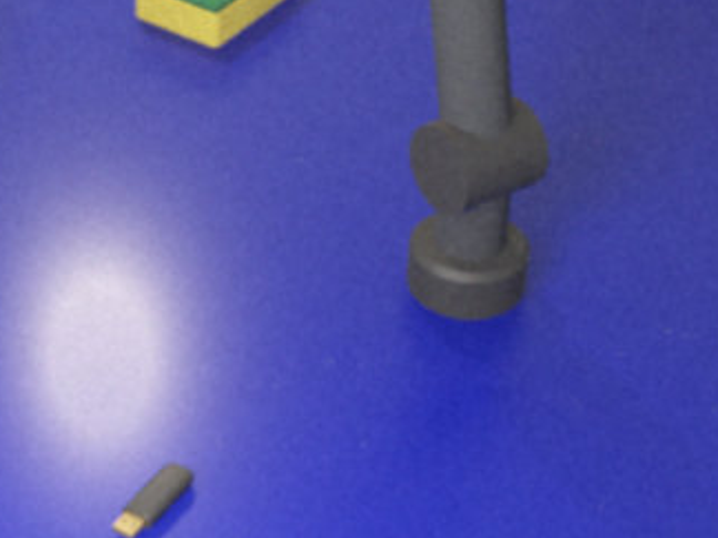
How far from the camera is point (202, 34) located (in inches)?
54.87

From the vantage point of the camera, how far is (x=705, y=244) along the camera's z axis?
4.100ft

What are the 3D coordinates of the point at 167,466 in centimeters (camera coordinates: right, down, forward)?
(-9.9, 10.2, 106.3)

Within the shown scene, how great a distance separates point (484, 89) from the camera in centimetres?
110.8

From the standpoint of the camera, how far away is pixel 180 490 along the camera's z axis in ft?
3.453

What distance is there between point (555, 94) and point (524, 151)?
25.2 centimetres

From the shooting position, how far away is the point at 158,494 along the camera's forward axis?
104.6 cm

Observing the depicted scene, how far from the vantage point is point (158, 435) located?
1095mm

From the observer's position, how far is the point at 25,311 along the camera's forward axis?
1170mm

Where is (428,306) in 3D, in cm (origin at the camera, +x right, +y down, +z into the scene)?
(4.0, 2.2, 118.1)

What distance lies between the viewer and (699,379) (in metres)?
1.150

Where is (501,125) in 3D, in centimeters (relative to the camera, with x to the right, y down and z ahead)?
(7.9, -7.9, 112.2)

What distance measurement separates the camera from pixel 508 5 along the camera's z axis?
1.462m
